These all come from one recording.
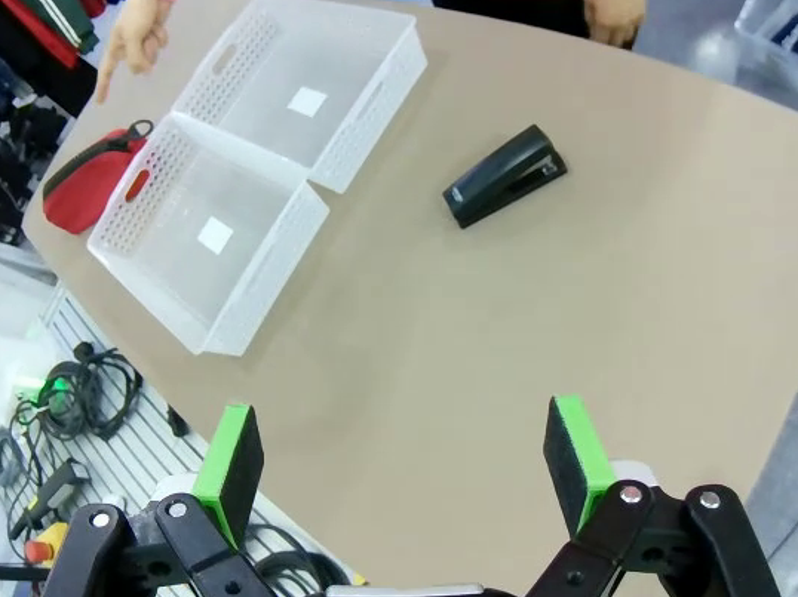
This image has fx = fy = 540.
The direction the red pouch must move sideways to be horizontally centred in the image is right.
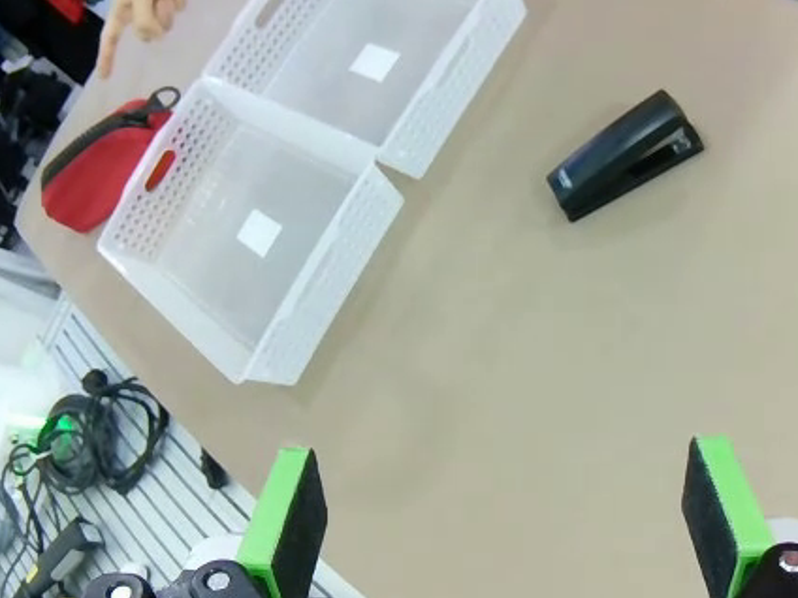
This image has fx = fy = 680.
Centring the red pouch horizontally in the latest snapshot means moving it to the right.
